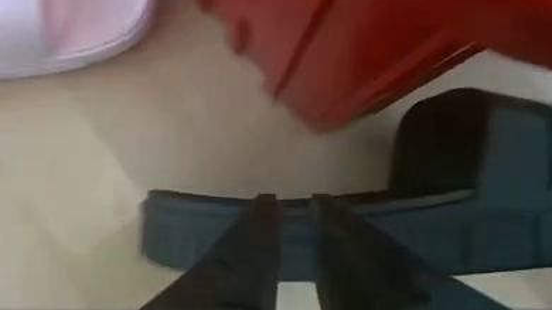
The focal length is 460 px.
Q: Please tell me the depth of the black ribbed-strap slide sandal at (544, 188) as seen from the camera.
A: 17.2 cm
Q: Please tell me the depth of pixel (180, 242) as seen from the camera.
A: 18.1 cm
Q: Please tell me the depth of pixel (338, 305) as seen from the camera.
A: 9.1 cm
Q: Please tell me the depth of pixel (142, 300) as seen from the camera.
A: 23.8 cm
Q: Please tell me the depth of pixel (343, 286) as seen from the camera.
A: 8.8 cm
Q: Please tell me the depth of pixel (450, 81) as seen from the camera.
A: 29.3 cm
